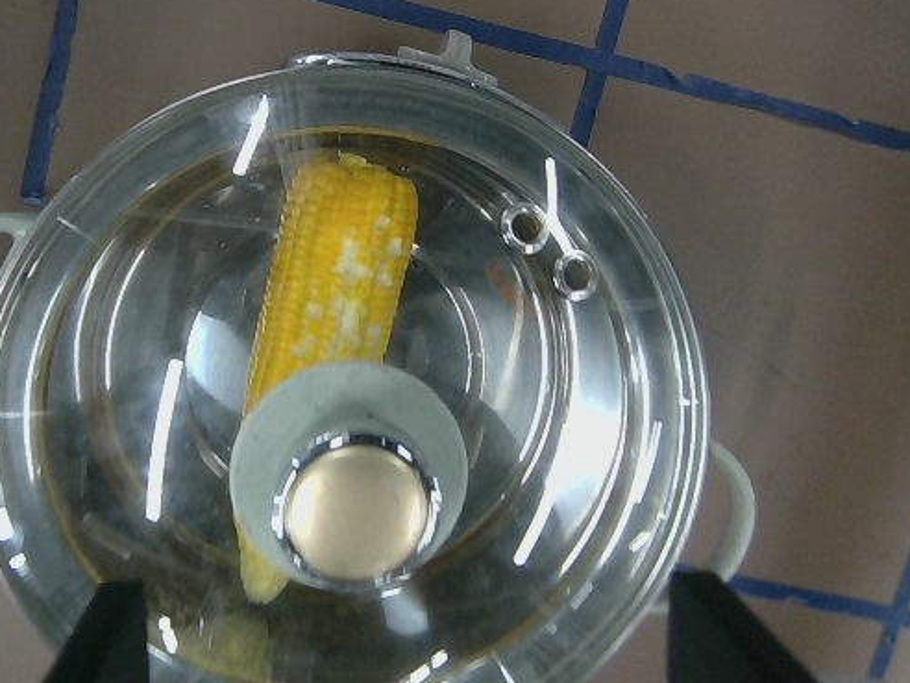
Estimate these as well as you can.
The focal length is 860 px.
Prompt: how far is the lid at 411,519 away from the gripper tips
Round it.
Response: Around 6 cm to the lid at 411,519.

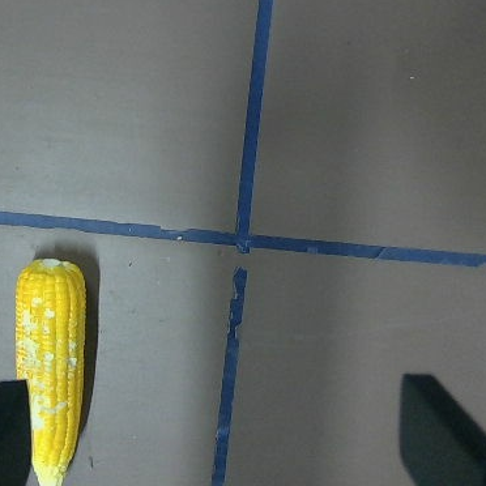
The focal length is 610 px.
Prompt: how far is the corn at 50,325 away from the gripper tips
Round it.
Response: Around 28 cm to the corn at 50,325.

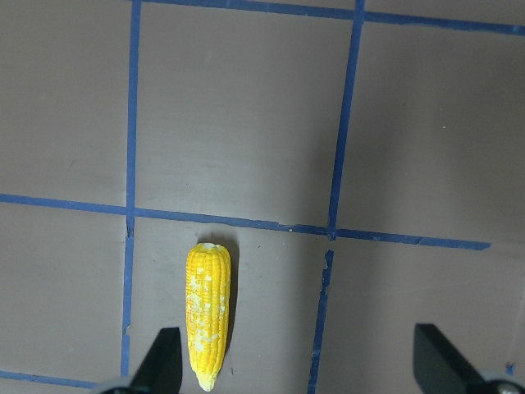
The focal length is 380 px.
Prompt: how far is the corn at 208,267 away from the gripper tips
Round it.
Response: Around 26 cm to the corn at 208,267.

